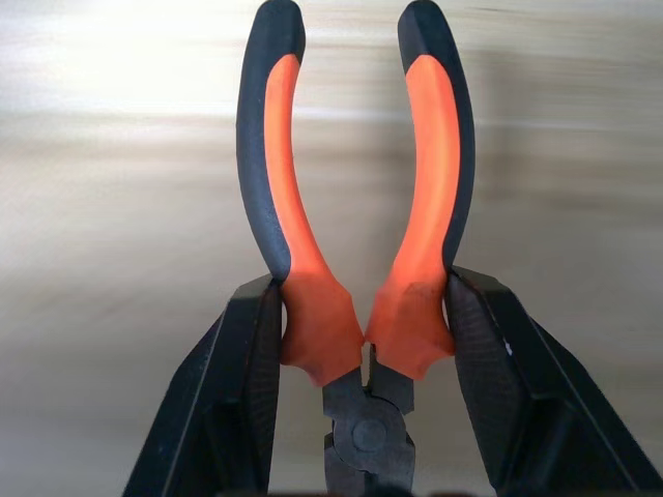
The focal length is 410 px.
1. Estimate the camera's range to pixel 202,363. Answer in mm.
68 mm
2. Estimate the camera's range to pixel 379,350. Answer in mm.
89 mm
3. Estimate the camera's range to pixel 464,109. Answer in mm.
89 mm
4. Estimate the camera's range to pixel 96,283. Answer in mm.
154 mm
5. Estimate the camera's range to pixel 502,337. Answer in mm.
69 mm
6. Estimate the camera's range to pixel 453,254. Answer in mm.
89 mm
